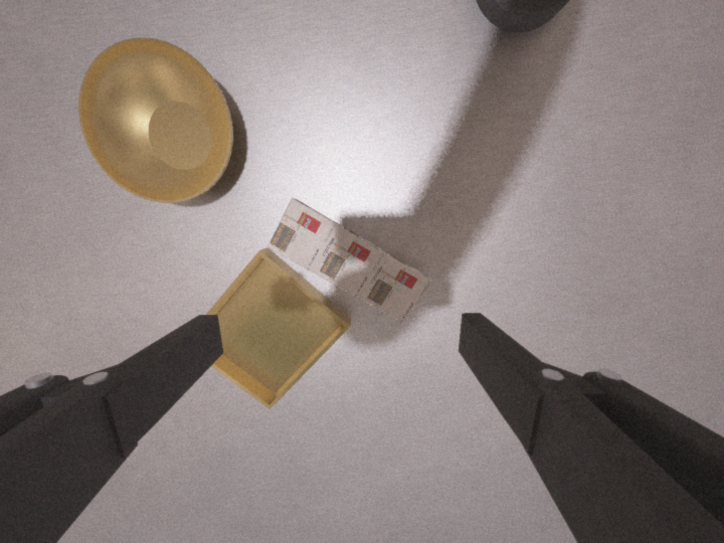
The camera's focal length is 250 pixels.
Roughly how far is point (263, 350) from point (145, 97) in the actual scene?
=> 27 cm
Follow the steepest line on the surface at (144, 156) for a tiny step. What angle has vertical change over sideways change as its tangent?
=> 30 degrees
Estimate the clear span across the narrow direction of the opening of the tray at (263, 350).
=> 11 cm
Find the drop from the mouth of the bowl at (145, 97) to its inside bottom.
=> 3 cm
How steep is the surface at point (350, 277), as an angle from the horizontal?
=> 0 degrees
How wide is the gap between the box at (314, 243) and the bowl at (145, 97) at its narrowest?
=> 6 cm
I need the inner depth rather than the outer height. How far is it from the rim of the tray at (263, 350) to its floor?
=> 2 cm
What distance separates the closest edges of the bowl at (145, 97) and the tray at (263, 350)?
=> 7 cm
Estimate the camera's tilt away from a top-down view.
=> 12 degrees
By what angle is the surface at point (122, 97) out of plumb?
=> 53 degrees
